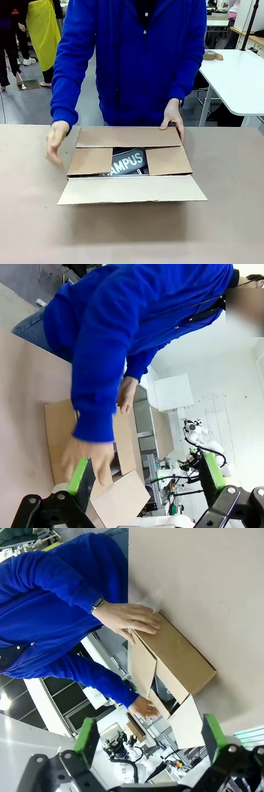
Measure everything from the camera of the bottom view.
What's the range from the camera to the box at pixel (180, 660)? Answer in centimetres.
About 50.7 centimetres
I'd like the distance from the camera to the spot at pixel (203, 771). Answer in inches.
About 31.7 inches
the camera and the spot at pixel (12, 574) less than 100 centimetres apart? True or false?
True
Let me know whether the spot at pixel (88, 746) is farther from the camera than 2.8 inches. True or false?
True
